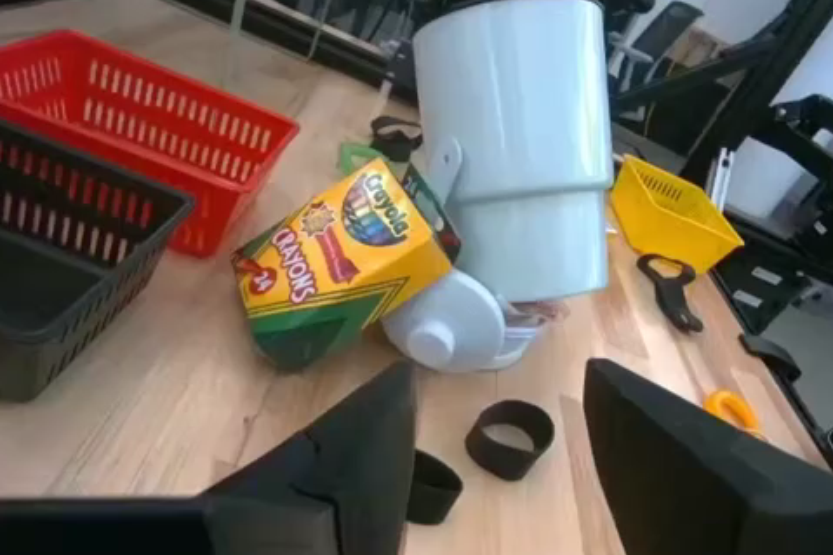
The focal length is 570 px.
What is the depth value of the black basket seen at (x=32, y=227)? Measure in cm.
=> 28.0
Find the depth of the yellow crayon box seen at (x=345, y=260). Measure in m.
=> 0.277
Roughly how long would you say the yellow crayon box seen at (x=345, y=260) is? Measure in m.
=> 0.111
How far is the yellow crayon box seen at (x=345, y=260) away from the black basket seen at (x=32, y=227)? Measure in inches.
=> 6.3
